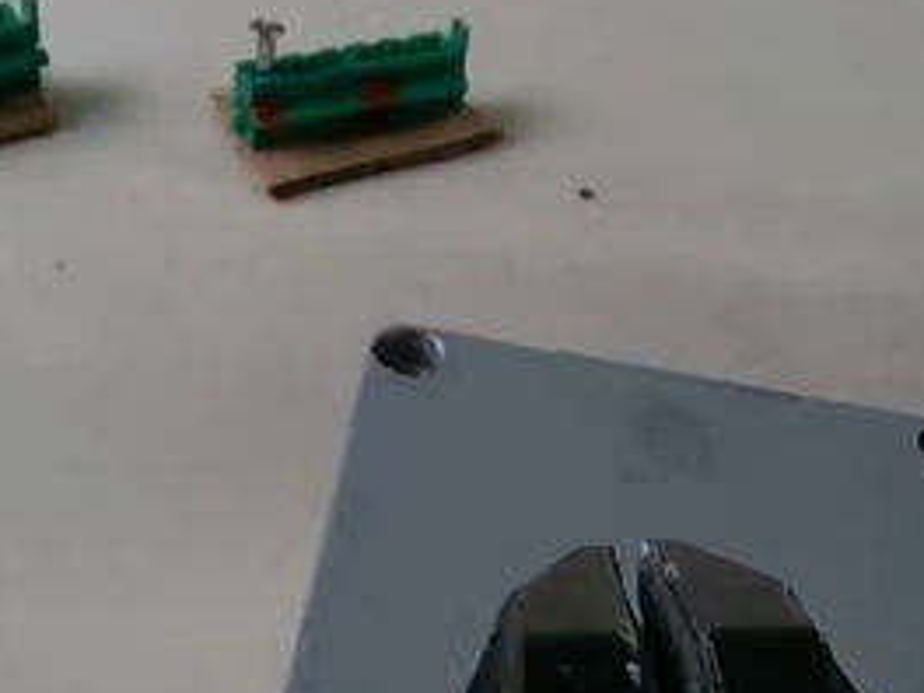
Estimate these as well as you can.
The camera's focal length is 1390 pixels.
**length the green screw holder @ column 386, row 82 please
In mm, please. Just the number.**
46

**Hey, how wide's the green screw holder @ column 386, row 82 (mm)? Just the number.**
16

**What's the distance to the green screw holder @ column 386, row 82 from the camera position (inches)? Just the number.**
10.3

